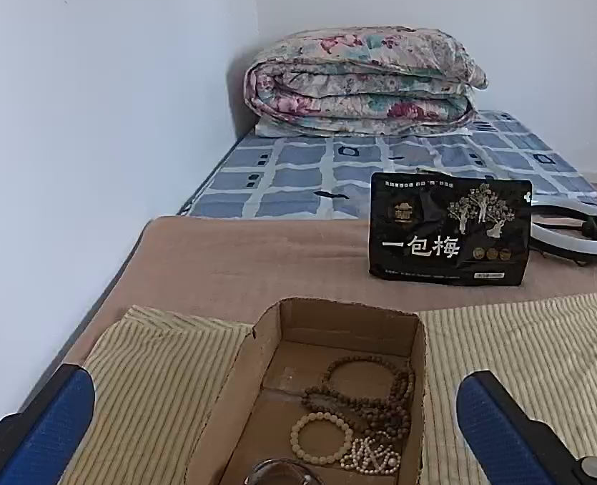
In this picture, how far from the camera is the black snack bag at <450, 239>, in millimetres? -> 593 millimetres
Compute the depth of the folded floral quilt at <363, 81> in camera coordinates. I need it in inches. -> 49.2 inches
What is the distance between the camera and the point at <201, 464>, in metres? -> 0.322 metres
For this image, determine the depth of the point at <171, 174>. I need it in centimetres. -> 87.8 centimetres
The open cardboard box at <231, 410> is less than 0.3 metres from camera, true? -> no
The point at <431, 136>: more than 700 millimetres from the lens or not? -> yes
